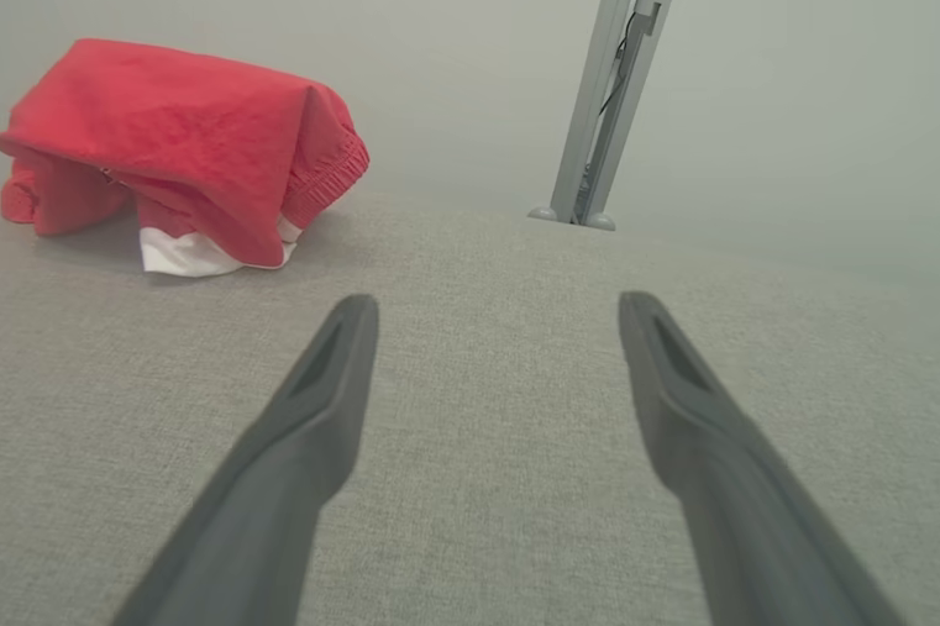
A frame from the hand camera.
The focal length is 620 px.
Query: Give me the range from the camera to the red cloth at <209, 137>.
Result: 29.1 centimeters
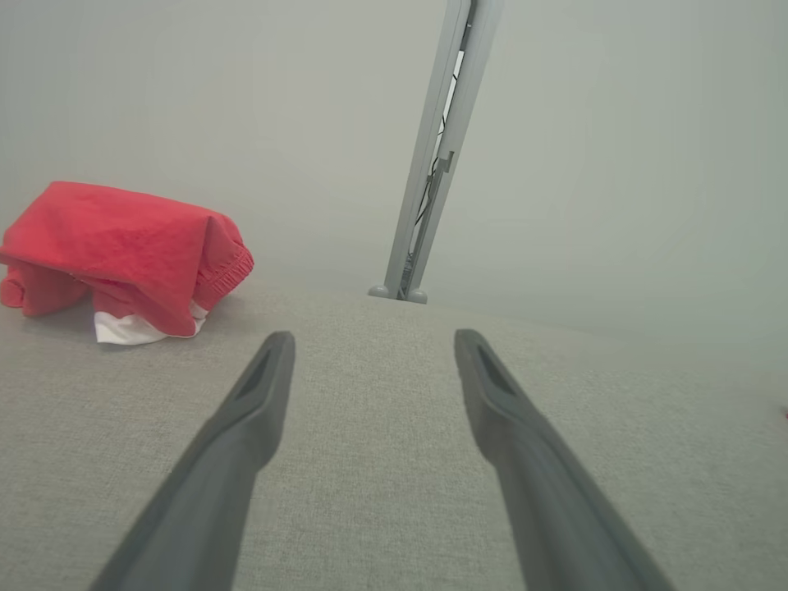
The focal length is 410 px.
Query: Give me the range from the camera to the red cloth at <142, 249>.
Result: 28.1 centimeters
